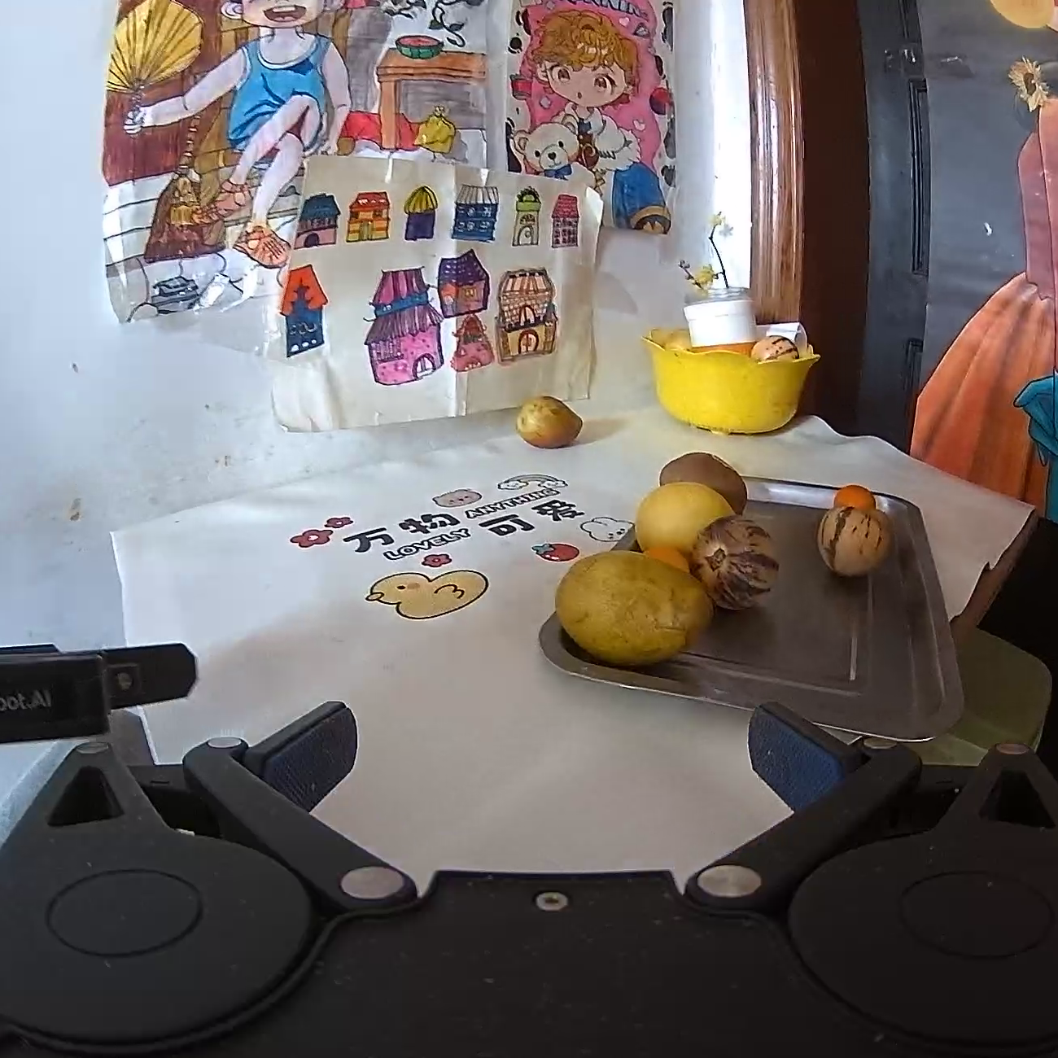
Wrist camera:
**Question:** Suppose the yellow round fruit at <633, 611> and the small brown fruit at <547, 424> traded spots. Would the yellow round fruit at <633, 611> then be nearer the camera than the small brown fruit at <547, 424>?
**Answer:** no

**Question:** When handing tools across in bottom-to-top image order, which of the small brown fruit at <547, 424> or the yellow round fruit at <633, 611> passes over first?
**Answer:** the yellow round fruit

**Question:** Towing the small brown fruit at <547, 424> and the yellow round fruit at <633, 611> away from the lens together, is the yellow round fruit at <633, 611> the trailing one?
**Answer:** yes

